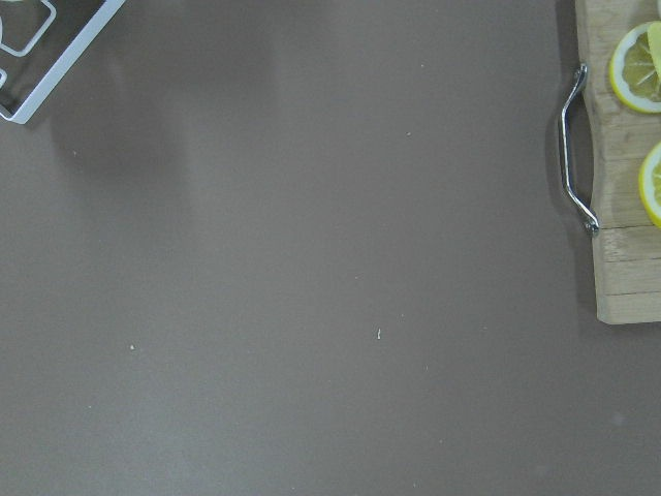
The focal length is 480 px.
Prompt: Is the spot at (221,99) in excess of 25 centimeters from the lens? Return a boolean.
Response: true

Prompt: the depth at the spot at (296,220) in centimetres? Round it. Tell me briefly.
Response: Its depth is about 35 centimeters.

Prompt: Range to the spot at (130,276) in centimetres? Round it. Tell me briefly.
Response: The camera is 36 centimeters from the spot at (130,276).

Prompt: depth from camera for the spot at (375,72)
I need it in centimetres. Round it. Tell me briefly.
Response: Depth: 34 centimeters.

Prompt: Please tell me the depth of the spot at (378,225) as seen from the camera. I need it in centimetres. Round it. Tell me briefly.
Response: Somewhere near 35 centimeters.

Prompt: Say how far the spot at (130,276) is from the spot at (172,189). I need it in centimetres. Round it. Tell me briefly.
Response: Roughly 7 centimeters in a straight line.

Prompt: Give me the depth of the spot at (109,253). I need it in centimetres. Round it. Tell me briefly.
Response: The spot at (109,253) sits about 36 centimeters away.

